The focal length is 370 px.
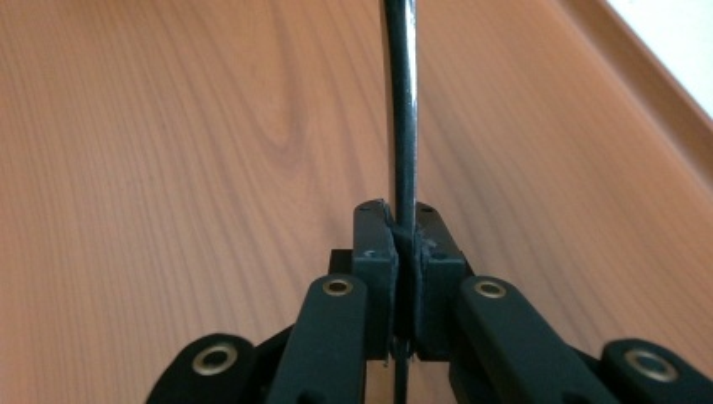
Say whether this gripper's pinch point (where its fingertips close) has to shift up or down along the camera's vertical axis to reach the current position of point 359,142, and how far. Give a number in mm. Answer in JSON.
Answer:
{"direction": "up", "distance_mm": 30}

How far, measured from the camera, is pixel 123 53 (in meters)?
0.162

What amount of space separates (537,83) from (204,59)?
0.142 metres

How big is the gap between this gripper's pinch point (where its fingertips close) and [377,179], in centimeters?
2.9

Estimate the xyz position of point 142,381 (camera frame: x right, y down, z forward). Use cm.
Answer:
(-6.8, 5.7, 11.6)

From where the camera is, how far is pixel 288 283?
12.5 centimetres

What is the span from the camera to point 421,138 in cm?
14.3

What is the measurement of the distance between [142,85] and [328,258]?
11.1 cm

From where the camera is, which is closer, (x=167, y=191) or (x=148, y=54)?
(x=167, y=191)

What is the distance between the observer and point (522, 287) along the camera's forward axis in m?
0.122

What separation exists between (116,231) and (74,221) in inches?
0.69

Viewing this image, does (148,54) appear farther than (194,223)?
Yes

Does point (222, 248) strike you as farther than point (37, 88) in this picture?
No

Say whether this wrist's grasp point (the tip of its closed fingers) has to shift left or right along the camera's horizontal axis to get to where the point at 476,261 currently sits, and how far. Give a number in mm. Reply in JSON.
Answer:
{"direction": "right", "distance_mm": 33}

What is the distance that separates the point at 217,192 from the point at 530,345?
0.117 m

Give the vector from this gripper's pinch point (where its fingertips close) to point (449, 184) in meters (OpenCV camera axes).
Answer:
(0.026, -0.013, 0.023)

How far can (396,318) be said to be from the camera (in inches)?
3.12

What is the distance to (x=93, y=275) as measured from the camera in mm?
128

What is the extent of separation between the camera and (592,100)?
5.73 inches

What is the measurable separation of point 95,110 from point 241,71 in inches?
2.47

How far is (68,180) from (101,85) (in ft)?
0.147

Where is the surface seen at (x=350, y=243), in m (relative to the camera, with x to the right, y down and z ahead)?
(-0.002, 0.015, 0.129)

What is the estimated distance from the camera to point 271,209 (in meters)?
0.134

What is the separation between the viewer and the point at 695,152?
13.3 cm

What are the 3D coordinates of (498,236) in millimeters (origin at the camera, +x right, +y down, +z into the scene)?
(50, 12, 128)
